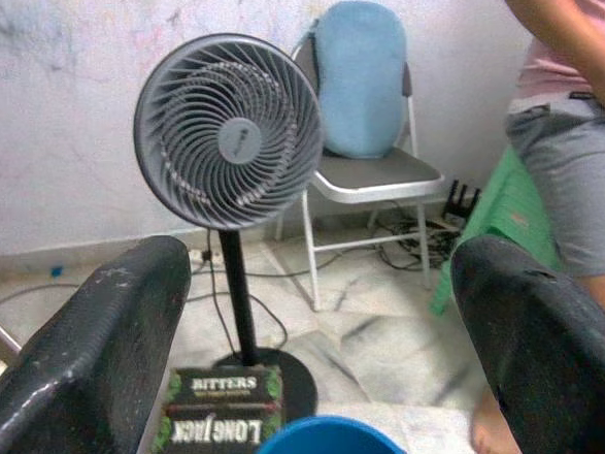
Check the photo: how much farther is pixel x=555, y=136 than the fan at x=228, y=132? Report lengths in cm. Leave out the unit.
25.9
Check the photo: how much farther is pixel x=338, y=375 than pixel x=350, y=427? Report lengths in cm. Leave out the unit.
33.6
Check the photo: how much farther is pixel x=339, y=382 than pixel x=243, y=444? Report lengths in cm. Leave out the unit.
27.3
